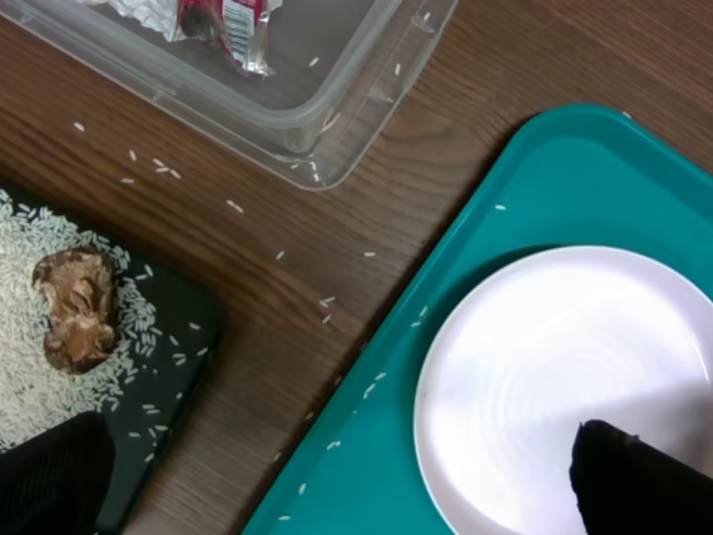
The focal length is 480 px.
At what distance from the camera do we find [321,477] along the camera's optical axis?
0.275m

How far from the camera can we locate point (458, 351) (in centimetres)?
27.5

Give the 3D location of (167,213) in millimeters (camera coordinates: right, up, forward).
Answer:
(-108, 31, 271)

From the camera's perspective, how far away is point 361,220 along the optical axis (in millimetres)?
277

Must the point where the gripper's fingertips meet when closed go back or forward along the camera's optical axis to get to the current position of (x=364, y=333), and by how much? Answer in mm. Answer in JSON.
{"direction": "forward", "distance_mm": 182}

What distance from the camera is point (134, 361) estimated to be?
267 mm

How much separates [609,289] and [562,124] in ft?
0.323

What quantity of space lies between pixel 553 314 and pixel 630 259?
0.174ft

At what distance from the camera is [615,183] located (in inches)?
11.15

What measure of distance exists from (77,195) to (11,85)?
73 millimetres

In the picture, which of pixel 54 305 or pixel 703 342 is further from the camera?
pixel 703 342

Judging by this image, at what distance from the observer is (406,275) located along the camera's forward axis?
279 millimetres

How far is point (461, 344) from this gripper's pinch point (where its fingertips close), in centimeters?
19.1

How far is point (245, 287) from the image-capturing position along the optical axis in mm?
273

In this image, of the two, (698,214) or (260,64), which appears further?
(698,214)

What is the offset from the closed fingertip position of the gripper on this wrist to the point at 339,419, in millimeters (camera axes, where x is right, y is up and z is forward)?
(-7, -53, 180)

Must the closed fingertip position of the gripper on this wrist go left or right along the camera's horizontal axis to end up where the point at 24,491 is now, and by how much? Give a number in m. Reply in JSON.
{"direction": "left", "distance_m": 0.045}

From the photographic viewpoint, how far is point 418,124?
279mm

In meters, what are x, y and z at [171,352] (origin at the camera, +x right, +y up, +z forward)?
(-0.104, -0.048, 0.268)

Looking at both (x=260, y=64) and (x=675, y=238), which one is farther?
(x=675, y=238)

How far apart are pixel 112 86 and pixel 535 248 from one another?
259 mm

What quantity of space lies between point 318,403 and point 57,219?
18.0cm

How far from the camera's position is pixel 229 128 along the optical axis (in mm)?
270

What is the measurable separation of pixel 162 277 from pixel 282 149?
0.099 m

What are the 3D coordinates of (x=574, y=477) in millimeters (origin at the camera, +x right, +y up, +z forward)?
(44, -42, 98)
